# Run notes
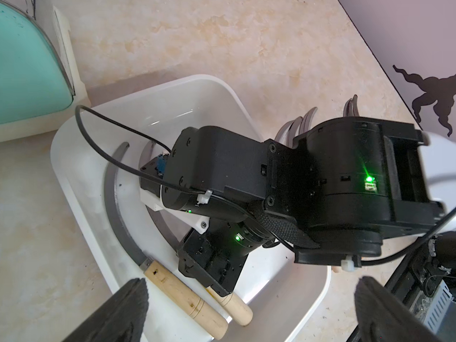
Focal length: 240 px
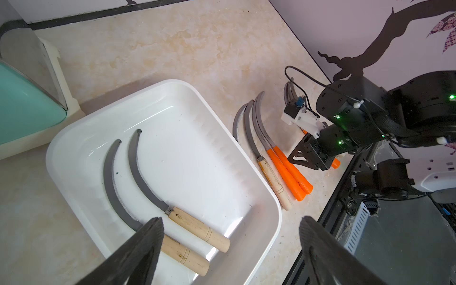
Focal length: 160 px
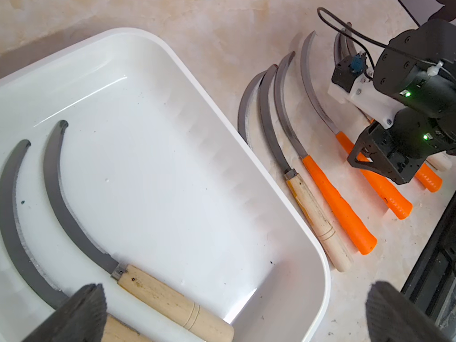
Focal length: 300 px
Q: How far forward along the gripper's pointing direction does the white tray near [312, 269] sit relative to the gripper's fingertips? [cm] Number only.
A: 16.5
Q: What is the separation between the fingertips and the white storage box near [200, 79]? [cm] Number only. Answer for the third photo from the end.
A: 32.1
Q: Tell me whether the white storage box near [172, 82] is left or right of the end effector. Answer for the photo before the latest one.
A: left
